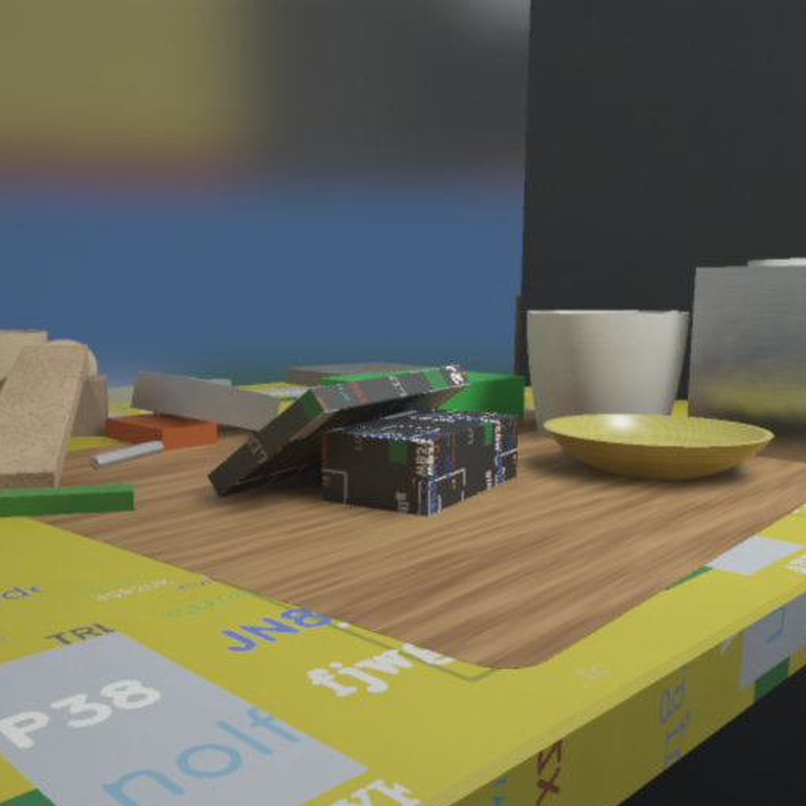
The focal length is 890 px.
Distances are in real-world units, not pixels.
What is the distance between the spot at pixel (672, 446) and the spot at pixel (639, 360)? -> 12.7 centimetres.
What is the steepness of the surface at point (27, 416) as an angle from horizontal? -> 12 deg.
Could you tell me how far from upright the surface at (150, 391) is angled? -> 14 deg.
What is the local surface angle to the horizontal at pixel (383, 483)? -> 90 deg.
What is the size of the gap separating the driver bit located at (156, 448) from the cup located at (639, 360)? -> 23.5 centimetres.
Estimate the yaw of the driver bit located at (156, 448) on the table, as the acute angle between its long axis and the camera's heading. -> 21 deg.
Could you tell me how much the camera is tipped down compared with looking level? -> 7 deg.
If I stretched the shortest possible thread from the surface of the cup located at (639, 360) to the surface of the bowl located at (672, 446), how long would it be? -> 1.6 centimetres.
